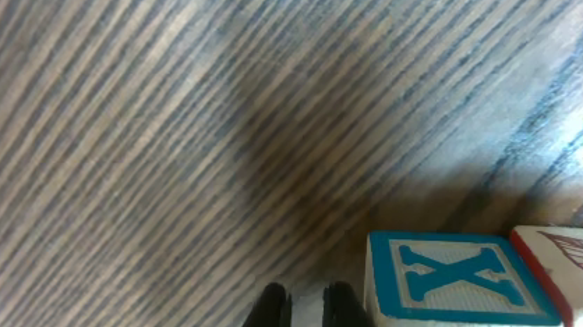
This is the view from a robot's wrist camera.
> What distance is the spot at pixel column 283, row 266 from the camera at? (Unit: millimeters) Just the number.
108
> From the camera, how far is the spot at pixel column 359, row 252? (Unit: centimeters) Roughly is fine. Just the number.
10
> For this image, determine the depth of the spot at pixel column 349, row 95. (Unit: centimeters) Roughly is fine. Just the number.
9
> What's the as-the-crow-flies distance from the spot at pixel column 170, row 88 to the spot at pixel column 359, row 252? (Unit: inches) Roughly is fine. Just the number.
2
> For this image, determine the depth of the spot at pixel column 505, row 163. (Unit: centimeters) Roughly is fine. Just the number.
9
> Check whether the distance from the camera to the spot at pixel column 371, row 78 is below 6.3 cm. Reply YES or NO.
NO
